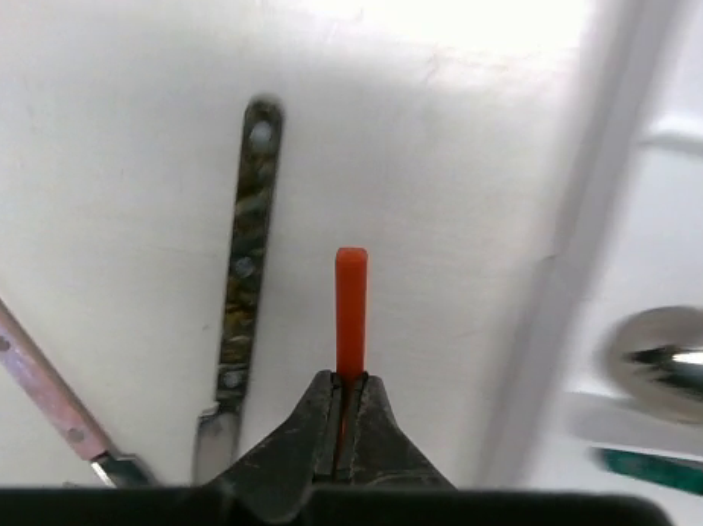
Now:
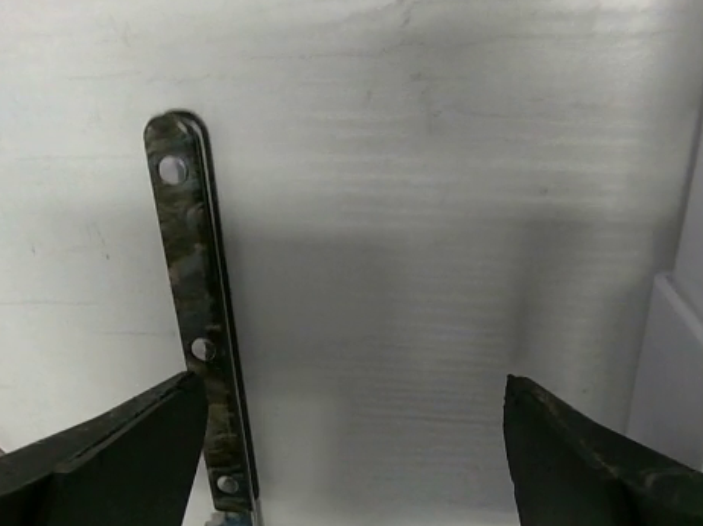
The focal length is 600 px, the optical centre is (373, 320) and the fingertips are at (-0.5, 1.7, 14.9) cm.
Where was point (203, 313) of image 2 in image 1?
[251, 240]
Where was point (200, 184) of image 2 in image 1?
[274, 151]
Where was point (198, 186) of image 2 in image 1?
[273, 152]
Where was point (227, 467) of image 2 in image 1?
[234, 364]
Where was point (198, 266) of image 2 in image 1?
[257, 206]
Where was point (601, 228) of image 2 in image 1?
[518, 211]
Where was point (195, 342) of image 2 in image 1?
[240, 260]
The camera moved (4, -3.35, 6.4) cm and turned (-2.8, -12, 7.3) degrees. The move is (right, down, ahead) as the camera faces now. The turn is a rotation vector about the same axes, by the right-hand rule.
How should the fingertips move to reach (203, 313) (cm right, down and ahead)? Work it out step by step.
Same point in image 1: (251, 240)
Lens distortion: small
Without the rotation = (251, 240) rotated by (2.8, 12, -7.3) degrees = (367, 220)
Disparity in x = 367 - 203 = 164 px
Pixels from centre = 367 - 373 = -6 px
Depth = (focal length · move right - pixels from centre · move ahead) / disparity = (600 · 4 - (-6) · 6.4) / 164 = (2400 - (-38.4)) / 164 = 2438.4 / 164 = 14.9 cm
Right of the camera = (x - centre x) · depth / focal length = (203 - 373) · 14.9 / 600 = -4.2 cm
Down from the camera = (y - centre y) · depth / focal length = (313 - 320) · 14.9 / 600 = -0.2 cm
Offset = (right, down, depth) - fingertips = (-4.2, -0.2, 14.9) - (-0.5, 1.7, 14.9) = (-3.7, -1.9, 0.0) cm
Between the fingers? maybe
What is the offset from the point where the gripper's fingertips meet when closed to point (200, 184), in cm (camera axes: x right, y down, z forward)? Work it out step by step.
Same point in image 1: (274, 151)
Lens distortion: small
Without the rotation = (274, 151) rotated by (2.8, 12, -7.3) degrees = (377, 128)
Disparity in x = 377 - 200 = 177 px
Pixels from centre = 377 - 373 = 4 px
Depth = (focal length · move right - pixels from centre · move ahead) / disparity = (600 · 4 - 4 · 6.4) / 177 = (2400 - 25.6) / 177 = 2374.4 / 177 = 13.4 cm
Right of the camera = (x - centre x) · depth / focal length = (200 - 373) · 13.4 / 600 = -3.9 cm
Down from the camera = (y - centre y) · depth / focal length = (184 - 320) · 13.4 / 600 = -3.0 cm
Offset = (right, down, depth) - fingertips = (-3.9, -3.0, 13.4) - (-0.5, 1.7, 14.9) = (-3.4, -4.7, -1.5) cm
Between the fingers? no
